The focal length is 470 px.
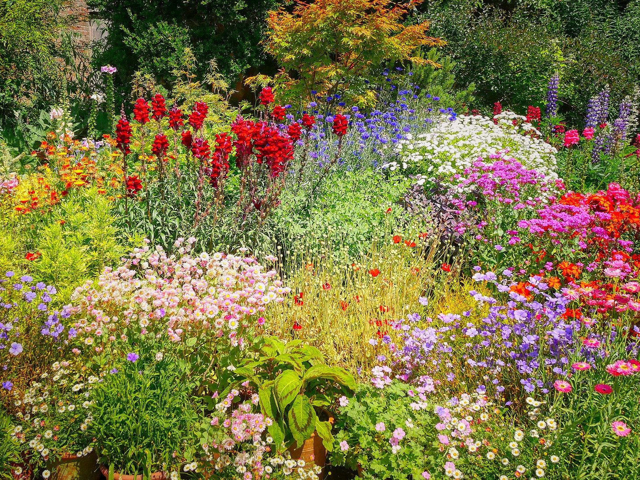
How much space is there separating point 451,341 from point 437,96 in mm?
6728

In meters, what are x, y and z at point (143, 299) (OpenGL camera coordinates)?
(-0.91, -0.31, -2.39)

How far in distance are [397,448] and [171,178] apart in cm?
326

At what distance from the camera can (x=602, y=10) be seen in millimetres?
12122

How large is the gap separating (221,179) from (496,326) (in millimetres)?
2281

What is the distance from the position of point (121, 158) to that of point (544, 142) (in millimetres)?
5834

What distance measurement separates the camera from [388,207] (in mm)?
4779

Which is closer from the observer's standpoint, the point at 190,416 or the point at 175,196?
the point at 190,416

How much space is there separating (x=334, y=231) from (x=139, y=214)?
1687 mm

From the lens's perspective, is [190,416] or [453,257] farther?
[453,257]

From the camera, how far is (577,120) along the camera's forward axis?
10215mm

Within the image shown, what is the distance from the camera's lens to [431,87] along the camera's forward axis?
8799 millimetres

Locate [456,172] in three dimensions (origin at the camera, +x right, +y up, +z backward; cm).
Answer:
(149, 74, -533)

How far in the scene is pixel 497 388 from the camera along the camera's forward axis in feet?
7.74

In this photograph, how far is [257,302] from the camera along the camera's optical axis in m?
2.48

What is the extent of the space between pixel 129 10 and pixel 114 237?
7.33 m

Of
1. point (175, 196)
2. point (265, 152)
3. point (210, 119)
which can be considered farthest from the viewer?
point (210, 119)

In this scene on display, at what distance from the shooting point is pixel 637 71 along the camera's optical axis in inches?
395

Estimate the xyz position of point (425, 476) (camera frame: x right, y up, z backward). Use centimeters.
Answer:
(42, -96, -197)

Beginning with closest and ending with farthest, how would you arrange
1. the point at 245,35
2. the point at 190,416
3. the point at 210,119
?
the point at 190,416 < the point at 210,119 < the point at 245,35

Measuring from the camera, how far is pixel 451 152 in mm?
5742

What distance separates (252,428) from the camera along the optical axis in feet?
6.34

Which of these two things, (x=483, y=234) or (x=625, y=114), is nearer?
(x=483, y=234)
